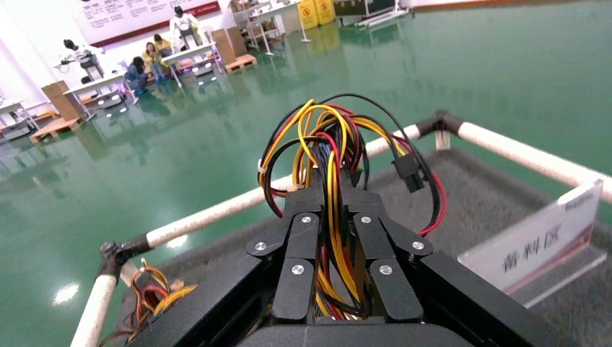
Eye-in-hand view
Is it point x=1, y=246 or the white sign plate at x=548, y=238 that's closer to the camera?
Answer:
white sign plate at x=548, y=238
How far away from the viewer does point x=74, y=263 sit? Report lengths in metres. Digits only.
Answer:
2.26
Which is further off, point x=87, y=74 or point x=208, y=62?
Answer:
point x=208, y=62
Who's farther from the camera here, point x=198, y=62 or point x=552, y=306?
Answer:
point x=198, y=62
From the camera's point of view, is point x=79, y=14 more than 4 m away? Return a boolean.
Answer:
true
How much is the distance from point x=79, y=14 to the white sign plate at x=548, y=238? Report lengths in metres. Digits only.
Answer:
9.70
